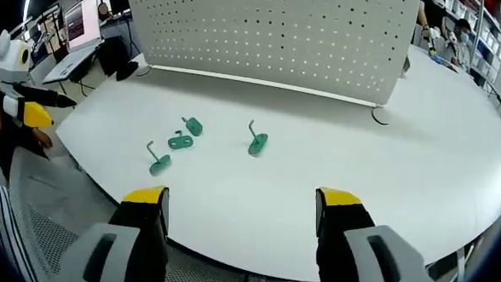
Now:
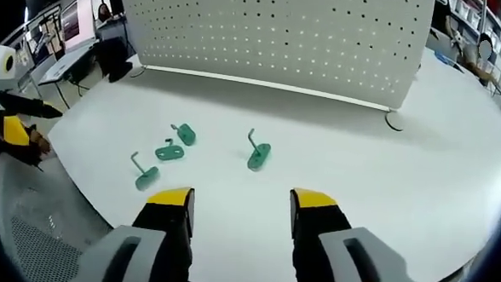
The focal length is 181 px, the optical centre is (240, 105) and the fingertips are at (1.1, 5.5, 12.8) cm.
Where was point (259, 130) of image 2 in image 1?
[258, 122]
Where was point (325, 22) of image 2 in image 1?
[316, 28]
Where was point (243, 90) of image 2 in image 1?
[243, 88]
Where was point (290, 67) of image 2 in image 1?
[285, 68]
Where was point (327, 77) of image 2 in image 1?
[318, 77]
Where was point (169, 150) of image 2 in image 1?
[180, 140]
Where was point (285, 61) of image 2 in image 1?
[281, 62]
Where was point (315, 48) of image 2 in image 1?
[307, 51]
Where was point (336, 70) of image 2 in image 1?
[326, 70]
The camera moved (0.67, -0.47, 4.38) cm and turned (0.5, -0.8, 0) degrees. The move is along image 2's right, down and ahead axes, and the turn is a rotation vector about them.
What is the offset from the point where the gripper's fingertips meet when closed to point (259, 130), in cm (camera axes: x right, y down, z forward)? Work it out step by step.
In image 1: (258, 122)
Lens distortion: small
Without the rotation = (258, 122) rotated by (-0.5, 0.8, 0) degrees = (261, 124)
Parallax in y = 124 - 130 = -6 px, too small to triangulate
Estimated depth ≈ 29.2 cm
Right of the camera ≈ 3.2 cm
Down from the camera ≈ 4.1 cm
Offset = (right, down, depth) - fingertips = (3.2, 4.1, 29.2) - (1.1, 5.5, 12.8) = (2.1, -1.4, 16.4) cm
Between the fingers? no
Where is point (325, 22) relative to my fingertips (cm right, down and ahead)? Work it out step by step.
In image 1: (316, 28)
Lens distortion: too large to triangulate
Estimated depth ≈ 25.2 cm
Right of the camera ≈ 14.2 cm
Down from the camera ≈ -13.7 cm
Offset = (right, down, depth) - fingertips = (14.2, -13.7, 25.2) - (1.1, 5.5, 12.8) = (13.1, -19.2, 12.4) cm
Between the fingers? no
